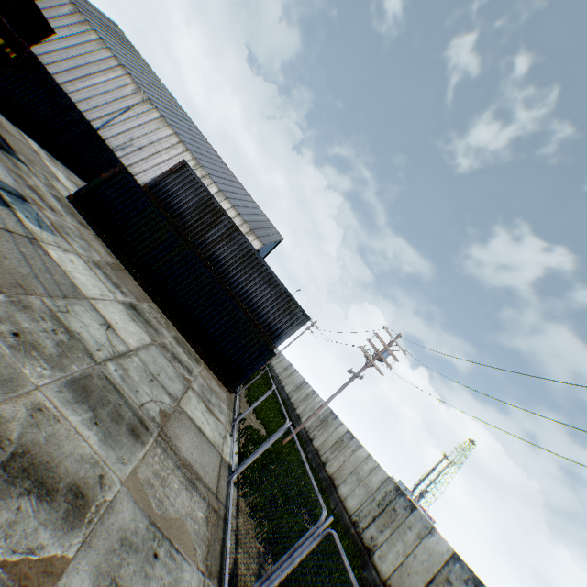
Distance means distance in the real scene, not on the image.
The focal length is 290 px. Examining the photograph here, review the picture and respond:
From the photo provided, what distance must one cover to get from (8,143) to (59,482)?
580 inches

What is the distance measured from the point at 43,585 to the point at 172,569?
1.99 metres

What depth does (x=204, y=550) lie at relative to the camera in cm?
515

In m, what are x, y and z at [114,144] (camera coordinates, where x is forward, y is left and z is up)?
(38.81, 23.71, 19.71)

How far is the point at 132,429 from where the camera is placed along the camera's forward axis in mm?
5781

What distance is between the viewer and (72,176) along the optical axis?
19.1 meters

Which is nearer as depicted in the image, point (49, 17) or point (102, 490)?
point (102, 490)

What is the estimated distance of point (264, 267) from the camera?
58.7 ft

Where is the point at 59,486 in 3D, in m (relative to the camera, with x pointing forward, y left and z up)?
(3.68, 2.93, -2.42)

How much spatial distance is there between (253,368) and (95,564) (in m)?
11.6

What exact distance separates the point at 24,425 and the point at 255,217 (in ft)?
154

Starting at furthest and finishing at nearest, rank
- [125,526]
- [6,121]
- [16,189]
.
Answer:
[6,121] > [16,189] > [125,526]

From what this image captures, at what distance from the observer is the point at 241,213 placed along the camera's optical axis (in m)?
43.6

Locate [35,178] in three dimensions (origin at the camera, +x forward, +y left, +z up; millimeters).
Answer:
(11812, 10391, 4633)

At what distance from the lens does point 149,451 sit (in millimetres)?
5746

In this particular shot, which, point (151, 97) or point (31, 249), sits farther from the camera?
point (151, 97)

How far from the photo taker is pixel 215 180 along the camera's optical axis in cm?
4366

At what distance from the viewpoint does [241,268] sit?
17.7m

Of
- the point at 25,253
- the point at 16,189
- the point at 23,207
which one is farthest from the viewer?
the point at 16,189

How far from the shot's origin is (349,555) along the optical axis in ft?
40.1

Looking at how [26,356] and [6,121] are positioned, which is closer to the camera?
[26,356]

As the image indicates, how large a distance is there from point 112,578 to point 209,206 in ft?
54.9

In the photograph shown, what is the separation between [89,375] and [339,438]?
1942cm
